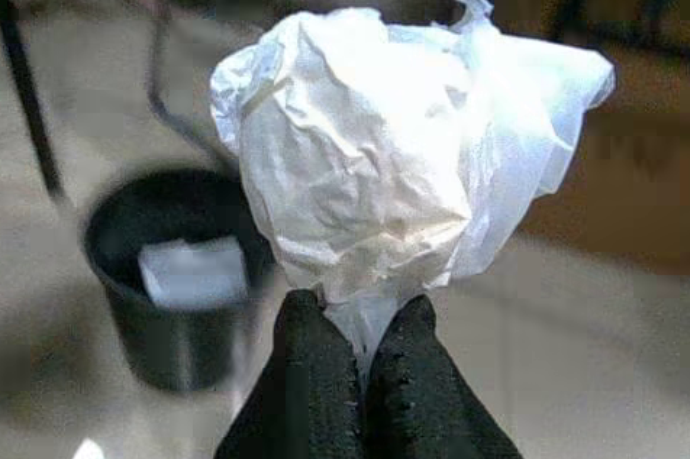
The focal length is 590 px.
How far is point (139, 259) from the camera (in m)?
0.83
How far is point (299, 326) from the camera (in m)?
0.08
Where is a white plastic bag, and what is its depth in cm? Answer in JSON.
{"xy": [397, 148], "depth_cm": 8.0}
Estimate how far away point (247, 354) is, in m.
0.86
